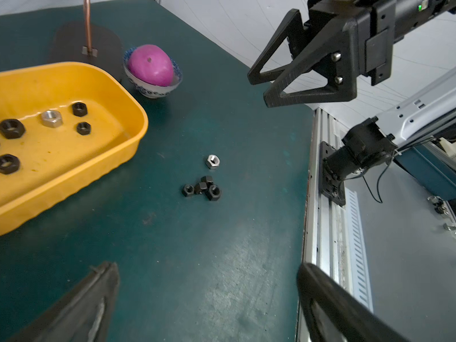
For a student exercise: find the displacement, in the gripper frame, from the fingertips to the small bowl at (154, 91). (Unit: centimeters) Relative to the jaws and in their own frame, the small bowl is 10.1cm to the left, 4.1cm up and 32.3cm forward.
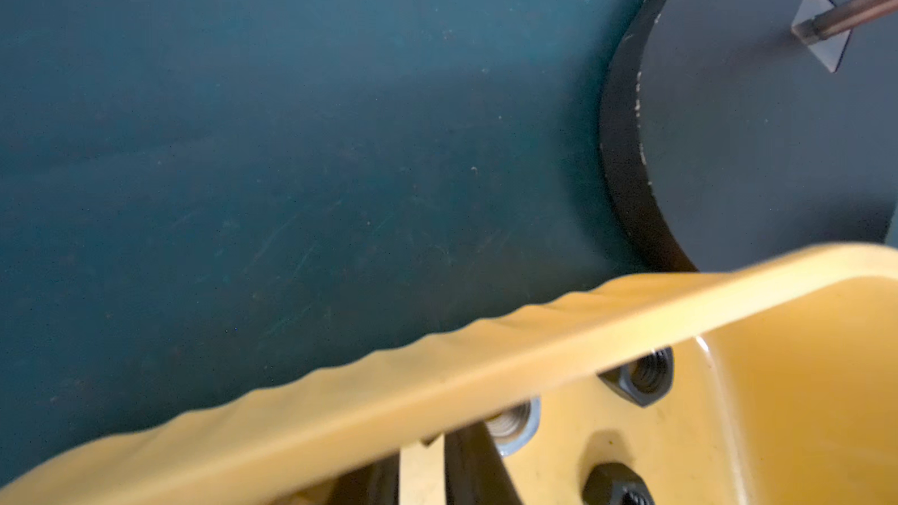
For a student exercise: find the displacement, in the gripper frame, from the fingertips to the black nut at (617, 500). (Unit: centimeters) Relative to the jaws and in their own frame, the black nut at (617, 500) is 5.5cm to the right, 3.4cm down and 0.2cm back.
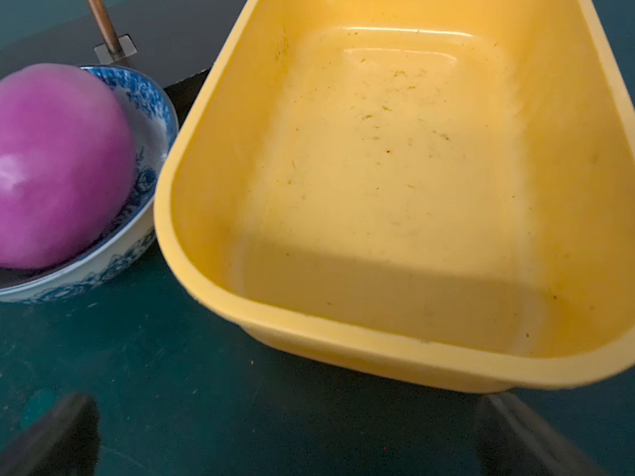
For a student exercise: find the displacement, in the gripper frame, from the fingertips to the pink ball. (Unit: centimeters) Relative to the jaws and in their own frame, the pink ball is 9.5cm to the left, 2.6cm up and 7.5cm forward.
